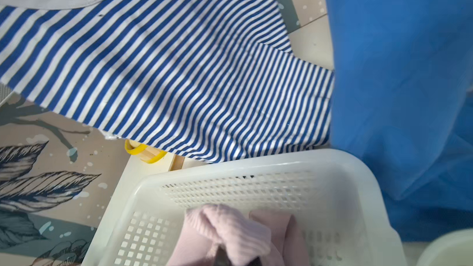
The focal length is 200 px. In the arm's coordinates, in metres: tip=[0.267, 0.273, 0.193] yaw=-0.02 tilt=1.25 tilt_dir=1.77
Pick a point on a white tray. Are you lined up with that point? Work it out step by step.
White tray: at (437, 260)
Where the gripper would land if lowered vertically: (235, 242)
Error right in the picture ≈ 0.089 m
Error up in the picture ≈ 0.004 m
Picture right, in the arm's axes = (cos(yaw), sin(yaw)) = (cos(-0.02), sin(-0.02)) = (1.000, -0.020)
Picture up, in the arm's axes = (-sin(yaw), cos(yaw)) = (0.020, 1.000)
Move = error right × picture right + error up × picture up = 0.089 × (1.000, -0.020) + 0.004 × (0.020, 1.000) = (0.089, 0.002) m
New position = tip + move = (0.267, 0.273) + (0.089, 0.002) = (0.356, 0.275) m
Distance to move = √(0.089² + 0.002²) = 0.089 m
Lined up (within 0.02 m)? 0.089 ≥ 0.02, so no
